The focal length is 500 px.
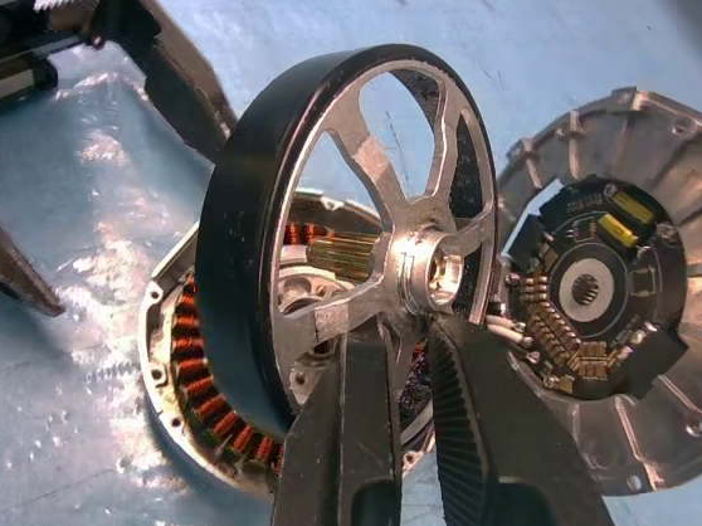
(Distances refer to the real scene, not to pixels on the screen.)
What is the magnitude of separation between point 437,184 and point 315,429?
2.68 inches

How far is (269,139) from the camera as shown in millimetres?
83

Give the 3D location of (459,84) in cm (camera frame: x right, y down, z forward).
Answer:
(2.5, -4.0, 11.2)

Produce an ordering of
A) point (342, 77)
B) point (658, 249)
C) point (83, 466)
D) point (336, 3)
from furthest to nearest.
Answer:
point (336, 3), point (83, 466), point (658, 249), point (342, 77)

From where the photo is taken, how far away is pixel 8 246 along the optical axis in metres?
0.128

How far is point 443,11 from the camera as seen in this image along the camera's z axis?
11.93 inches

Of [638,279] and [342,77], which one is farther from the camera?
[638,279]

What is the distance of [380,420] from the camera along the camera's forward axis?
6.9 cm

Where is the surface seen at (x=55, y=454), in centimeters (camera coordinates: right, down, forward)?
(-8.4, 5.5, 13.9)

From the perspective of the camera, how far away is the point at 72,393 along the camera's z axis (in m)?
0.147

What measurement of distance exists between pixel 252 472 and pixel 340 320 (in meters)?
0.071

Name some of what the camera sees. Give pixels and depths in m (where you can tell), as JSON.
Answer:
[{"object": "lid", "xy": [613, 291], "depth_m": 0.119}, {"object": "spoked rotor", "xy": [349, 239]}]

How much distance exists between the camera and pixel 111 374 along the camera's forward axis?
0.499 feet

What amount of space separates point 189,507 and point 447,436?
4.12 inches

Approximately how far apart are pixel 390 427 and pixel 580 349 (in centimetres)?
7.4

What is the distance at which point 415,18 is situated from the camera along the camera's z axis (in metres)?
0.290

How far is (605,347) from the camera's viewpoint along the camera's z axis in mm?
117

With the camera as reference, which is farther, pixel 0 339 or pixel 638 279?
pixel 0 339
